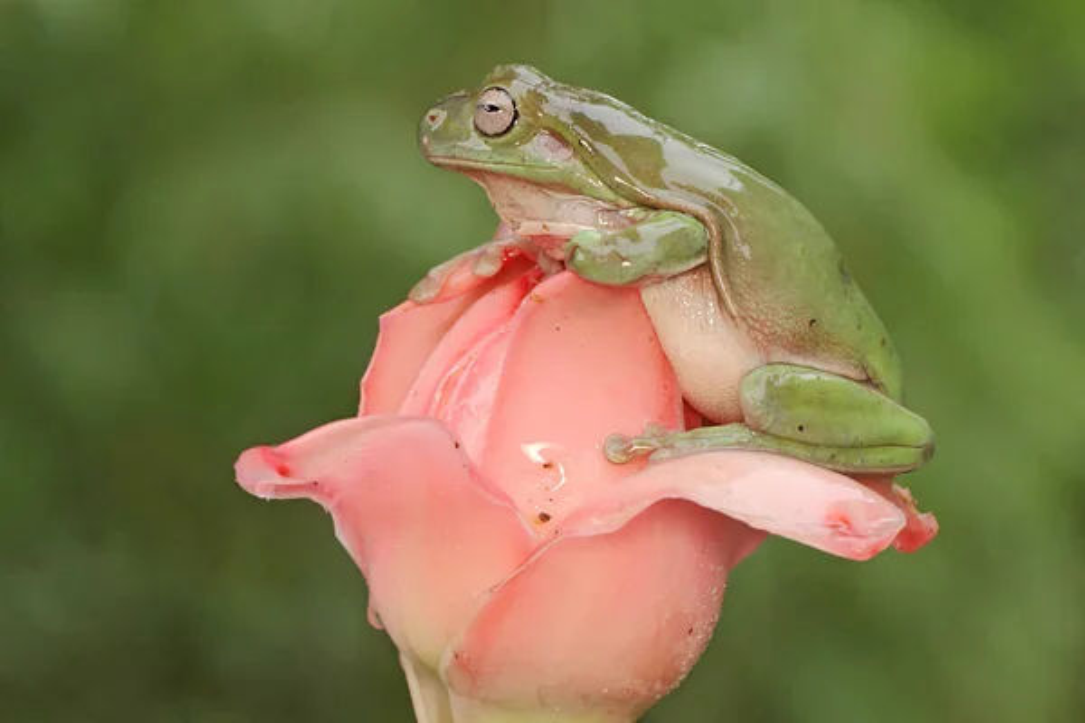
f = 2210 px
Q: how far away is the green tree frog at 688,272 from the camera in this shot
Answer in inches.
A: 10.8
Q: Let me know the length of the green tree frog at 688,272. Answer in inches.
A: 2.9
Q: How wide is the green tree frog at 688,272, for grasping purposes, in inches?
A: 1.6
